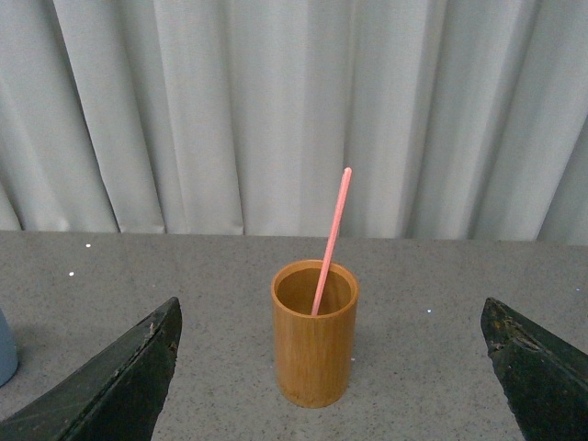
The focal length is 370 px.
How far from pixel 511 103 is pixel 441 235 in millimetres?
245

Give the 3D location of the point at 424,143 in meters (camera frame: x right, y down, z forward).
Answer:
(0.221, -0.137, 0.616)

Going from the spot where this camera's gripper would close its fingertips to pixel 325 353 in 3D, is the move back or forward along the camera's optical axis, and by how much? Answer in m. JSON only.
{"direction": "forward", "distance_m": 0.231}

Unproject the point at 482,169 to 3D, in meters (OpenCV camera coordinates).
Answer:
(0.307, -0.090, 0.591)

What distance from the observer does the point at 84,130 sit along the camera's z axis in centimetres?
56.7

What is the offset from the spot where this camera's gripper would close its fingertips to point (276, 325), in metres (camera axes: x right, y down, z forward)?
(-0.025, 0.073, 0.244)

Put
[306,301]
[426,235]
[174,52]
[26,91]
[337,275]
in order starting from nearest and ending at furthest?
[337,275] < [306,301] < [174,52] < [26,91] < [426,235]

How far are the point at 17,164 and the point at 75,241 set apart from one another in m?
0.160

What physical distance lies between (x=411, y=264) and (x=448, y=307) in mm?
101

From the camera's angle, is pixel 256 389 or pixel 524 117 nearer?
pixel 256 389

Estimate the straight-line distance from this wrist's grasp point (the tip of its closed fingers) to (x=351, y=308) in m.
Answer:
0.231

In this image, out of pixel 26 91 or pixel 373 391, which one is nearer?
pixel 373 391

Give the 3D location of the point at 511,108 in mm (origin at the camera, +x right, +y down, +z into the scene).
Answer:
(350, -187, 584)

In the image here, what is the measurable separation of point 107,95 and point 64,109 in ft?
0.280

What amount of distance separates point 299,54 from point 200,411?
0.453 m

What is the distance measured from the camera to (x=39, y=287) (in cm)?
53.4

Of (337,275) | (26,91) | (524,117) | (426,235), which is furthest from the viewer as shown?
(426,235)

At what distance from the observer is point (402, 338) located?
450 millimetres

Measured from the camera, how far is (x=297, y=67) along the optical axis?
0.507 m

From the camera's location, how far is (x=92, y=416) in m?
0.063

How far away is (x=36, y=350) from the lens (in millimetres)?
436

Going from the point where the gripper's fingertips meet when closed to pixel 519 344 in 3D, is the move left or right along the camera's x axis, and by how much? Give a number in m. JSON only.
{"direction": "right", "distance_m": 0.044}

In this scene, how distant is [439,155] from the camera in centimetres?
61.8

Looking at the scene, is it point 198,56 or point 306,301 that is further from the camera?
point 198,56

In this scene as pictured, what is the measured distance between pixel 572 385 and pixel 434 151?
59.9 centimetres

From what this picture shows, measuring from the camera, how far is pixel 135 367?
0.075 m

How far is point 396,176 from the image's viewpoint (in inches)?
23.29
